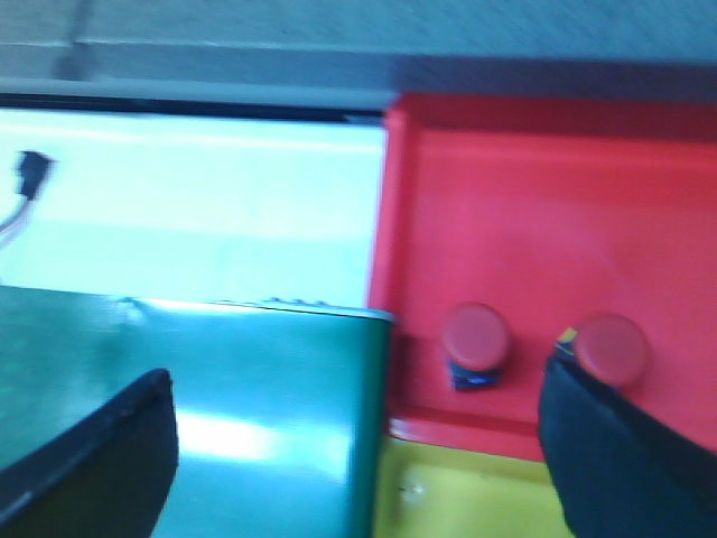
> Are the jaws nearer the red button at [476, 335] or the red tray at [551, 212]?
the red button
> Would you say the yellow tray at [439, 492] is less than 25 inches from the gripper's fingertips? Reply YES or NO.
YES
